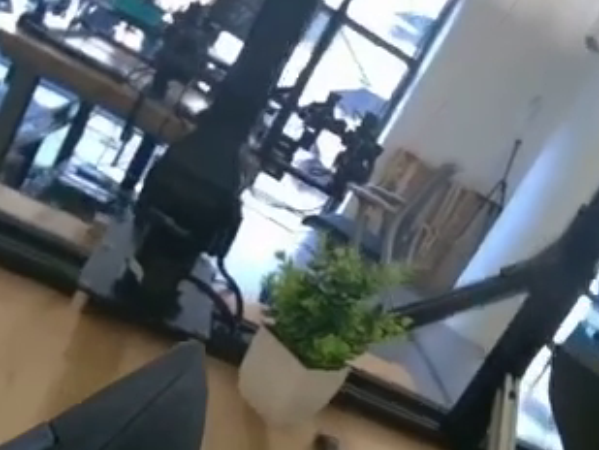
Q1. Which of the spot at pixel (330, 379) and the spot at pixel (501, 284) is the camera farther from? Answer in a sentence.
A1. It's the spot at pixel (501, 284).

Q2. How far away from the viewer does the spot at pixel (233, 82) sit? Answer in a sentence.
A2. The camera is 54.0 cm from the spot at pixel (233, 82).

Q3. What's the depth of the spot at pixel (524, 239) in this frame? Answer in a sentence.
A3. That's 416.8 cm.

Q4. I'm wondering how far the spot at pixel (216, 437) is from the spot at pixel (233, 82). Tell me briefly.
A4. ~28.9 cm

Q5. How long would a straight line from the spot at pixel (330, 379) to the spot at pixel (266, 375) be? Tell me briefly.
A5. Somewhere around 5.4 cm.

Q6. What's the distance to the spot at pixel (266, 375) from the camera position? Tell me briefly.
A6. Close to 52.4 cm.

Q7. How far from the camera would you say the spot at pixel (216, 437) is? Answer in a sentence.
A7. The spot at pixel (216, 437) sits about 47.2 cm away.

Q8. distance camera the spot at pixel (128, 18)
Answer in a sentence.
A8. It's roughly 217.4 cm from the lens.

